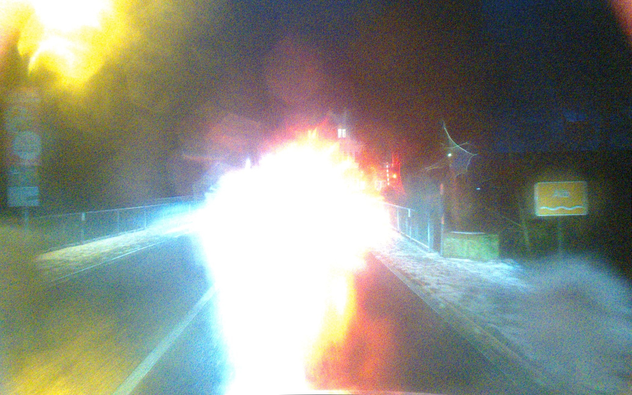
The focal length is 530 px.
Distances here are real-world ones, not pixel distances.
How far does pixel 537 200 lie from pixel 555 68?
11999 mm

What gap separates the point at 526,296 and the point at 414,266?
3421mm

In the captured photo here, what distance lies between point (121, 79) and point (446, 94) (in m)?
18.6

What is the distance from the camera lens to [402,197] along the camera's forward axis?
111ft

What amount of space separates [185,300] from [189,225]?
57.6 ft

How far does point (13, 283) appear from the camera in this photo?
30.6ft

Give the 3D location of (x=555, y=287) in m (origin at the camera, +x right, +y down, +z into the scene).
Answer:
(3.52, 1.34, 7.99)

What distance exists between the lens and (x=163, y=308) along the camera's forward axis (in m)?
7.11

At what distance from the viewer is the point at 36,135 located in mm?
12204

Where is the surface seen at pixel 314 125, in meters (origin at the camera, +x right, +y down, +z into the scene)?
(-0.95, -8.98, 73.33)

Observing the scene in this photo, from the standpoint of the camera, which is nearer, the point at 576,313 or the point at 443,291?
the point at 576,313

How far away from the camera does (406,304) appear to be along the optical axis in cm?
737

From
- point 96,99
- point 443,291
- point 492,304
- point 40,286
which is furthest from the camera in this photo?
point 96,99

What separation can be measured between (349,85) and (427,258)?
25.2 metres

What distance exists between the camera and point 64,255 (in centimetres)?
1353

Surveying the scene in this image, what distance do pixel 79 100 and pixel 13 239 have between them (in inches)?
259

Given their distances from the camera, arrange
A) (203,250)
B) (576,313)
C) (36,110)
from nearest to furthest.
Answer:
(576,313) → (36,110) → (203,250)

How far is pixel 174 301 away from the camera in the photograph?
7.65 meters

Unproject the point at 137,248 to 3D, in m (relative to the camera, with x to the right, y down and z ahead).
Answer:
(-5.22, 1.45, 15.07)

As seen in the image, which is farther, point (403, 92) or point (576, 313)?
point (403, 92)

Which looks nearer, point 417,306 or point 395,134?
point 417,306

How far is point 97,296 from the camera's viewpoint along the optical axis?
8.16 metres

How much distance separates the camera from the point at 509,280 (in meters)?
8.83
